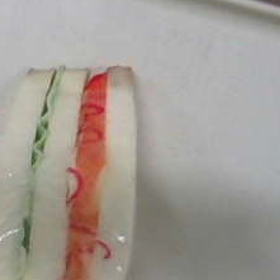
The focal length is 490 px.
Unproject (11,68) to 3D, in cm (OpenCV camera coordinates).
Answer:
(-5.6, -3.1, 21.7)

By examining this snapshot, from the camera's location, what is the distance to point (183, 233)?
229 millimetres

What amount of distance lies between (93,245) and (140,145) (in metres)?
0.082

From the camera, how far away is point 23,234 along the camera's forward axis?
0.146m

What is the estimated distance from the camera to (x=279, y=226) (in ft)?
0.760

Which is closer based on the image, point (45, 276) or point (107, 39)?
point (45, 276)

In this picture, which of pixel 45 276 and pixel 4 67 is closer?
pixel 45 276

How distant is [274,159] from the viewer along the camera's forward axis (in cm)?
22.8

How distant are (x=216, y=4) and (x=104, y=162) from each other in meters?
0.100

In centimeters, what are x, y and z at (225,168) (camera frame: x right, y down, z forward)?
(3.8, 1.3, 22.7)

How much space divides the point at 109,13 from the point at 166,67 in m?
0.034

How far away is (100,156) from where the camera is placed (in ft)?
0.524

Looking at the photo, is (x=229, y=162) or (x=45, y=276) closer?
(x=45, y=276)

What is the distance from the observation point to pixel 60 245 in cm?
14.6

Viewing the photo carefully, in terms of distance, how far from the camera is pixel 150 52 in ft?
0.721

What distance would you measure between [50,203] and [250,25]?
125mm

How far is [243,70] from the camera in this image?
0.733 feet

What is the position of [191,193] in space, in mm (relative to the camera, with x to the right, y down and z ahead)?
(24, 25, 227)

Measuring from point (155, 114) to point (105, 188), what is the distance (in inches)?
2.93

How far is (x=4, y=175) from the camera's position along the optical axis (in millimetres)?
156

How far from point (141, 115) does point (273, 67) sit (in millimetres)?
62
